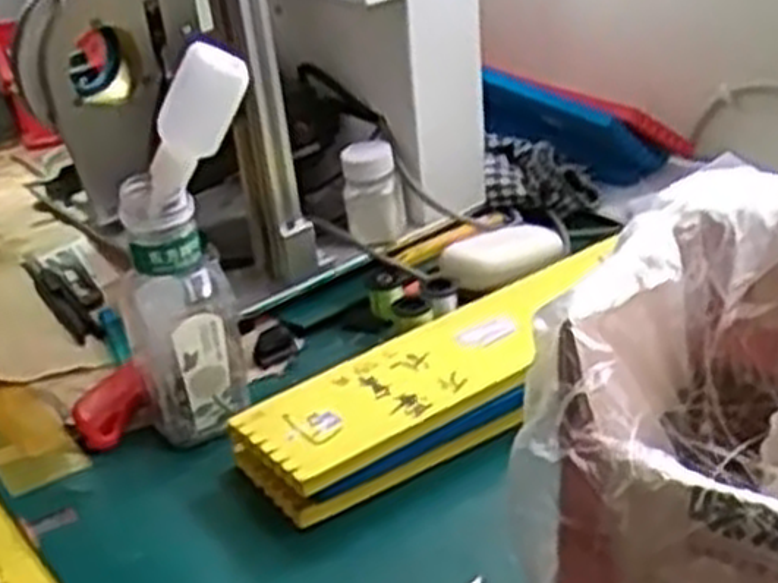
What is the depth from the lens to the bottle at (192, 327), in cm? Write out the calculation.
Edge pixels: (144, 173), (206, 441)
Actual span across the line of sight ~ 16.3 cm
Span in pixels = sqrt((206 - 144)**2 + (441 - 173)**2) = 275 px
Focal length ~ 1120 px
Depth = focal length * actual span / span in pixels = 1120 * 16.3 / 275 = 66.4 cm
